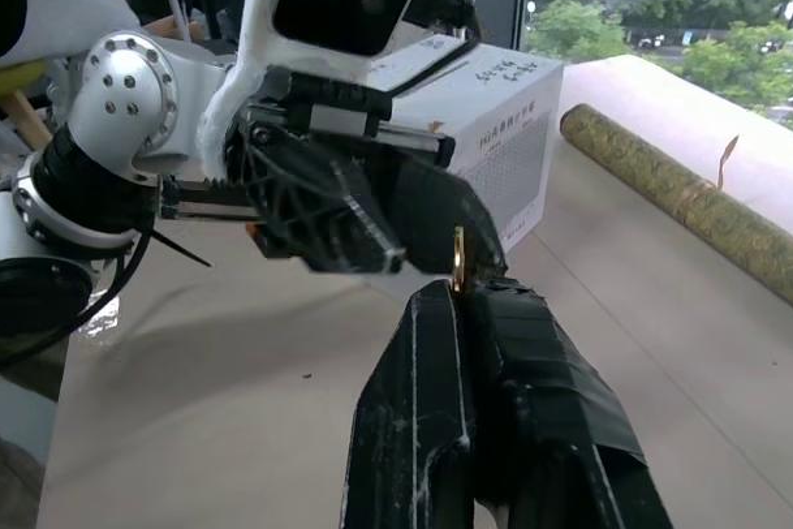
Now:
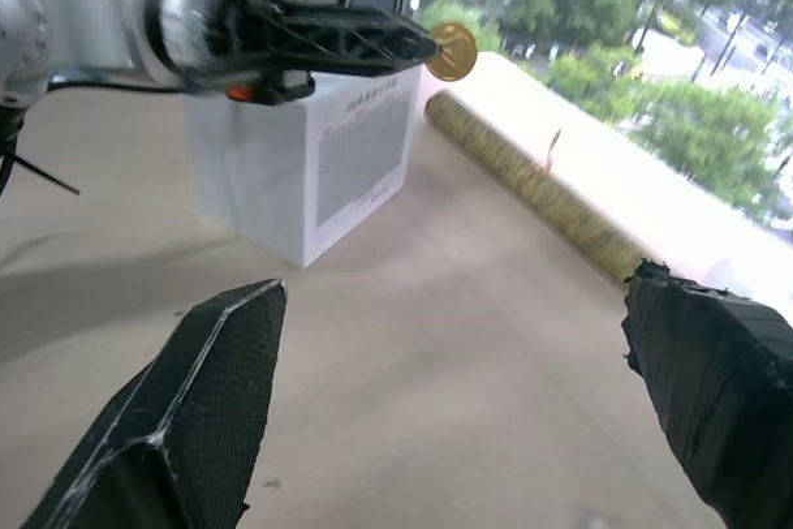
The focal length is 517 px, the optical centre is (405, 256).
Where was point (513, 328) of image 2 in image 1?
[699, 396]
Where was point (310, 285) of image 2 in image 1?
hidden
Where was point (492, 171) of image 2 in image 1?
[647, 192]
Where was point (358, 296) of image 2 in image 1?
hidden
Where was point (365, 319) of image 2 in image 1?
hidden
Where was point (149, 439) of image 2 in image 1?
on the gripper
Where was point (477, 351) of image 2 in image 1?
[655, 426]
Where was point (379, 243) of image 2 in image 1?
hidden
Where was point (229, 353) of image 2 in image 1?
on the gripper
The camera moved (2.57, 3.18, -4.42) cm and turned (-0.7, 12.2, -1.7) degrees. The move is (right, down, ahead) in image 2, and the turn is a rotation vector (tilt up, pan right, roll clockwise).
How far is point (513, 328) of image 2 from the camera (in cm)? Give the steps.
Match in image 1: (699, 396)
Lens distortion: small
Without the rotation = (699, 396) rotated by (0.7, -12.2, 1.7) degrees = (563, 384)
Parallax in y = 384 − 328 = 56 px
Pixels from centre = 384 − 256 = 128 px
Depth = (focal length × move down − pixels from centre × move ahead) ÷ parallax = (517 × 3.18 − 128 × (-4.42)) ÷ 56 = (1644.06 − (-565.76)) ÷ 56 = 2209.82 ÷ 56 = 39.5 cm
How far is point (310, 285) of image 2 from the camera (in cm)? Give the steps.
Match in image 1: hidden, so can't triangulate
Depth by eye ≈ 39.6 cm
